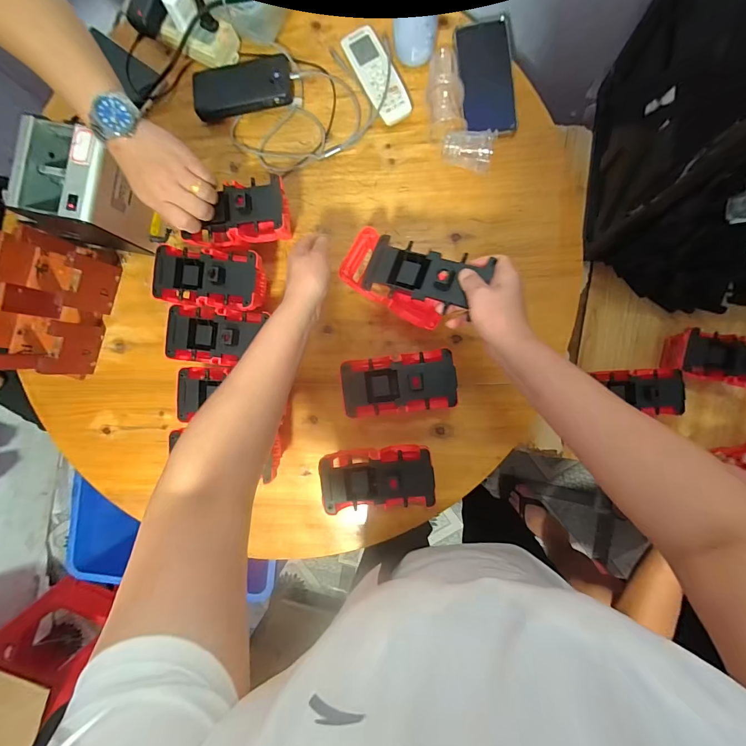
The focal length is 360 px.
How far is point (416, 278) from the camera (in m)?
0.417
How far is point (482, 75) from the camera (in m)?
0.535
